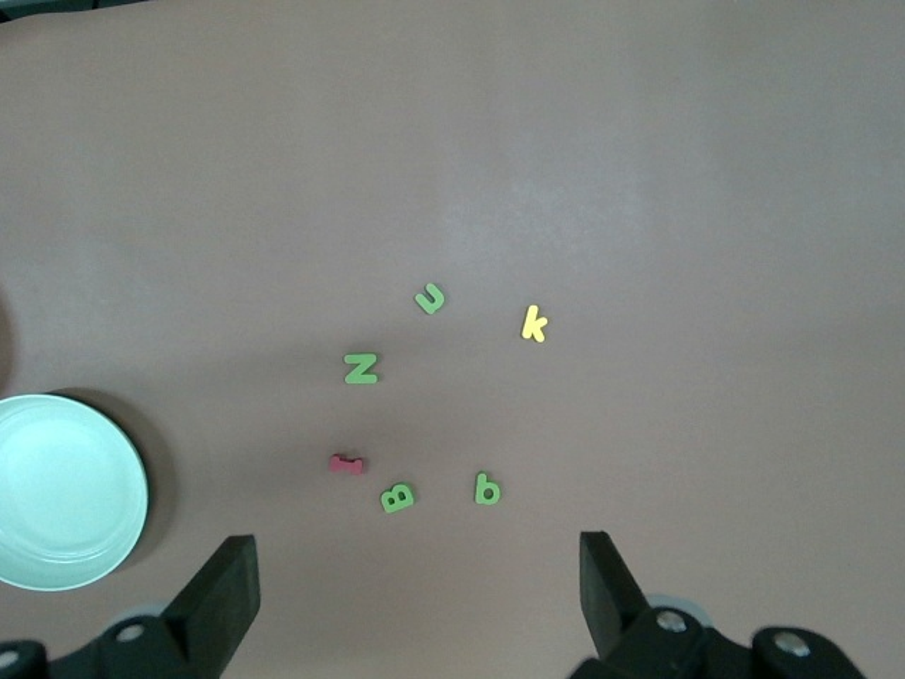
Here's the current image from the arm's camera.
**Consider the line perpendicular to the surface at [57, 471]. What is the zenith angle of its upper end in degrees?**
1 deg.

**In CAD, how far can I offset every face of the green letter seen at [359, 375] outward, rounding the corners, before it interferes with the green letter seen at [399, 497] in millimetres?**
105 mm.

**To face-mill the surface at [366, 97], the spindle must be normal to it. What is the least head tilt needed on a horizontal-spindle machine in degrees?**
90 deg.

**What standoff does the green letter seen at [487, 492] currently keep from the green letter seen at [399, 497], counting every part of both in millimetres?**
63 mm.

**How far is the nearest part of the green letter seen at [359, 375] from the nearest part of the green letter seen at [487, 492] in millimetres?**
140 mm.

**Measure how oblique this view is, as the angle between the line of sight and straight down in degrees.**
6 deg.

